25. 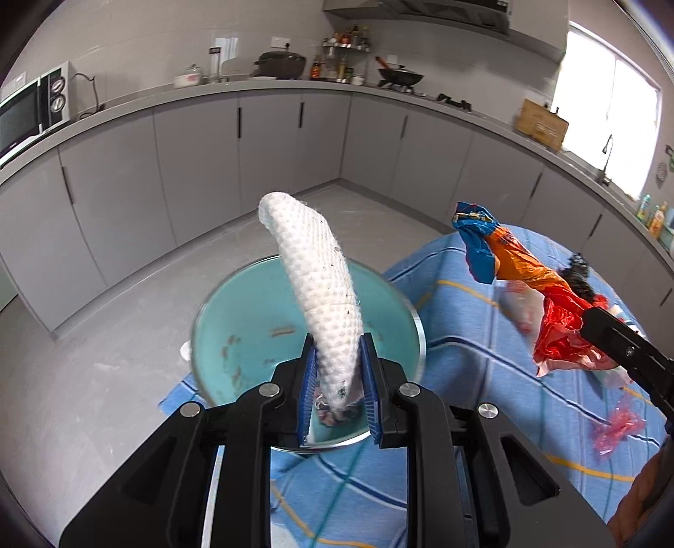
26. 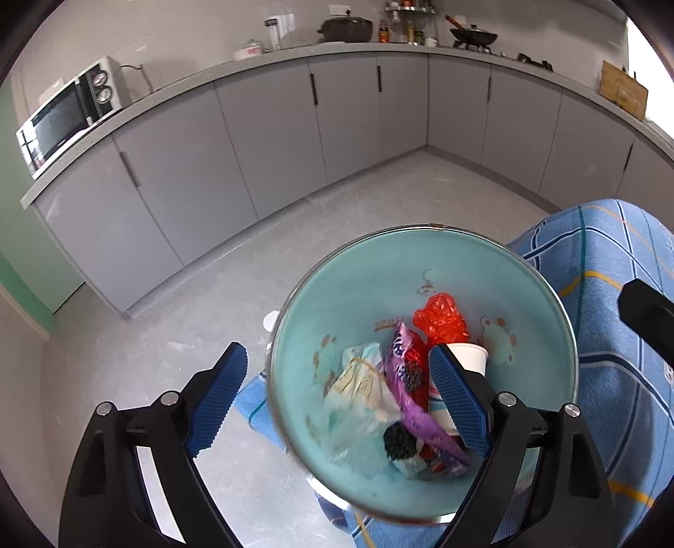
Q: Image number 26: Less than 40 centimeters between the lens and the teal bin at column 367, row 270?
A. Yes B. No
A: A.
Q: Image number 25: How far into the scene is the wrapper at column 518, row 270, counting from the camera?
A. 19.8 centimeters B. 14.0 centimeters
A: B.
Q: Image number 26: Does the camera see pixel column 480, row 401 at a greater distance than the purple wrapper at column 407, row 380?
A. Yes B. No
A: B.
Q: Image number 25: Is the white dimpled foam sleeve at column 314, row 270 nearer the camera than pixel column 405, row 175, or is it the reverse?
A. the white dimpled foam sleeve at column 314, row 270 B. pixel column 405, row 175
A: A.
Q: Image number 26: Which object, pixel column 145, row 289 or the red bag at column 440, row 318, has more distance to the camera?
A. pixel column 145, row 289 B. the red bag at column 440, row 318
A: A.
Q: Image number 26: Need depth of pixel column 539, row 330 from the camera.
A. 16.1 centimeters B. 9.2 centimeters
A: A.
